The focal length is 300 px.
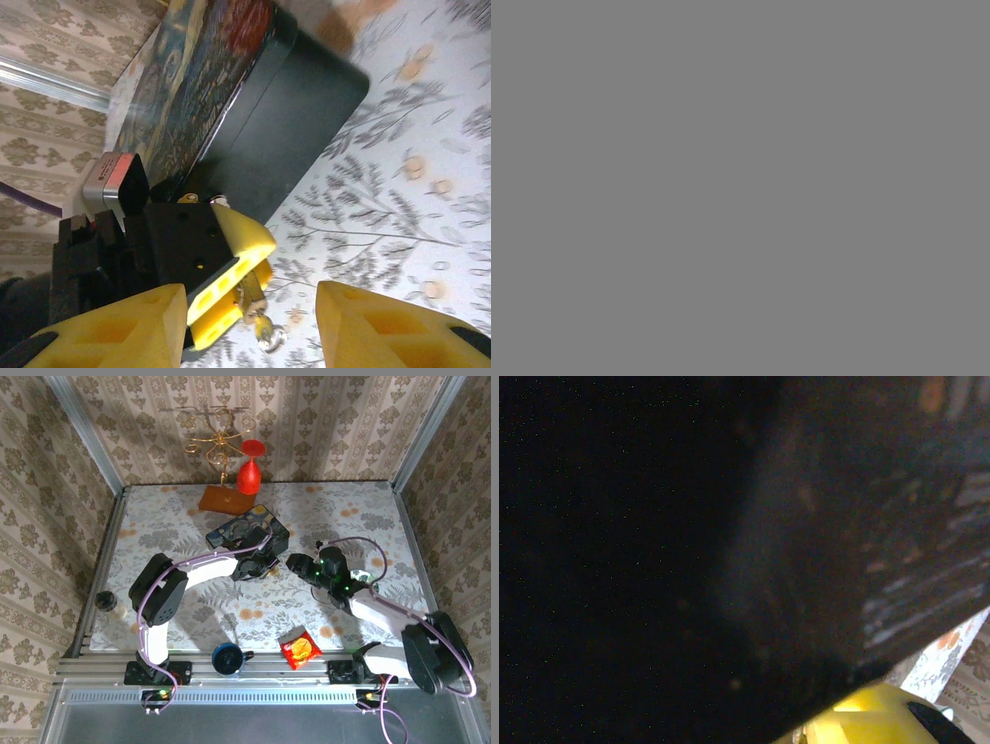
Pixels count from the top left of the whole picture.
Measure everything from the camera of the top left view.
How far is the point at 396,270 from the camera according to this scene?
0.17 meters

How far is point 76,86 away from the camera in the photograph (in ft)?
2.47

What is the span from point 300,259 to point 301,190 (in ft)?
0.17

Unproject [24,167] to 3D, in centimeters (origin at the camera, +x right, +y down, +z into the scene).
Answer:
(-50.7, -3.7, 67.2)

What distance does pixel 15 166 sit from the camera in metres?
0.66

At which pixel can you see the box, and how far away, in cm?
[307, 100], 16.8 cm

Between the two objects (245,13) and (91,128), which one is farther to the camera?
(91,128)

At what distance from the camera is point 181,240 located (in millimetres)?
138

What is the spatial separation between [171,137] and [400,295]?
0.17m

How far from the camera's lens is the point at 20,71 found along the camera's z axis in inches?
26.86

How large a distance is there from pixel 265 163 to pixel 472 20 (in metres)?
0.14

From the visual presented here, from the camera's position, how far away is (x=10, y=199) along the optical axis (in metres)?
0.64

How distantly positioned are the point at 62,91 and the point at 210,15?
0.72 metres

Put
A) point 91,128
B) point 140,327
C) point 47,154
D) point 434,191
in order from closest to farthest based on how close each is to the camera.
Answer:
point 140,327, point 434,191, point 47,154, point 91,128

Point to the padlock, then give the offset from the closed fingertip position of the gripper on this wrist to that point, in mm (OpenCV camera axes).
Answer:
(252, 300), offset (1, 23, 55)

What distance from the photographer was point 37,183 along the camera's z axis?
68.2cm

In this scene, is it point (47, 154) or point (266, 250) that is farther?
point (47, 154)

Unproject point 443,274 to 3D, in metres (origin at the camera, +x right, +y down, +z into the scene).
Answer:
(0.102, 0.047, 0.153)

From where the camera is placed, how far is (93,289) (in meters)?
0.12
